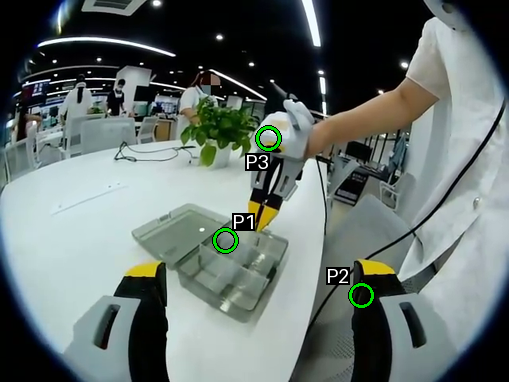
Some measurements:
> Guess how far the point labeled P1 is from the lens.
Estimated at 295 millimetres.
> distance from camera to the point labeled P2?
Roughly 66 millimetres from the viewpoint.
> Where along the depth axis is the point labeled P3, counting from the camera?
Close to 204 millimetres.
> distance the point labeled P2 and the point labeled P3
191 millimetres or so.
